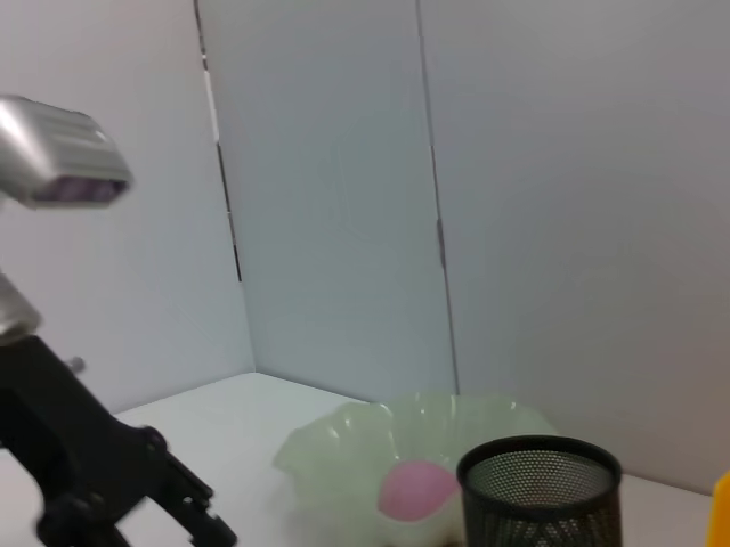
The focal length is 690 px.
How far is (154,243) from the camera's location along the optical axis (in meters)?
0.899

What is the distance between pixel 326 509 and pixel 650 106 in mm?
364

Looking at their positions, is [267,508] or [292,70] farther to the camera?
[292,70]

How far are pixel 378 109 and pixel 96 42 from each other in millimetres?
389

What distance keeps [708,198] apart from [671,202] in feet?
0.079

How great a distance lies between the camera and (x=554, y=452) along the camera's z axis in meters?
0.389

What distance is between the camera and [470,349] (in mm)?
660

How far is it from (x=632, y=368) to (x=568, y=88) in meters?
0.220

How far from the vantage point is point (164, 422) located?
81.6cm

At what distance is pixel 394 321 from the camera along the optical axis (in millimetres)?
736

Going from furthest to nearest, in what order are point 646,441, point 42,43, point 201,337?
1. point 201,337
2. point 42,43
3. point 646,441

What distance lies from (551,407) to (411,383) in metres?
0.177

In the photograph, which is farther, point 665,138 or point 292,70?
point 292,70

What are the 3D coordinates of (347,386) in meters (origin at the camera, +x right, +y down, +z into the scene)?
(-0.031, 0.135, 0.830)

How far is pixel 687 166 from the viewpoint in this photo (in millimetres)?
473

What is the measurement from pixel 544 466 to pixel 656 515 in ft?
0.536

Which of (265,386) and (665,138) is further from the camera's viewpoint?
(265,386)

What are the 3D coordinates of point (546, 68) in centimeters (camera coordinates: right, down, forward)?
(13.3, -15.8, 53.3)

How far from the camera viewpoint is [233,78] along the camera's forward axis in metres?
0.874

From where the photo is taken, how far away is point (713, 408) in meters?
0.500

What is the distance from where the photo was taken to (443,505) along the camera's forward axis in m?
0.434

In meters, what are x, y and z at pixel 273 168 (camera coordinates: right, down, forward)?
(-0.122, -0.132, 0.849)

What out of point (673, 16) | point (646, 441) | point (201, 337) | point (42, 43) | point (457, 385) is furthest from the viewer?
point (201, 337)
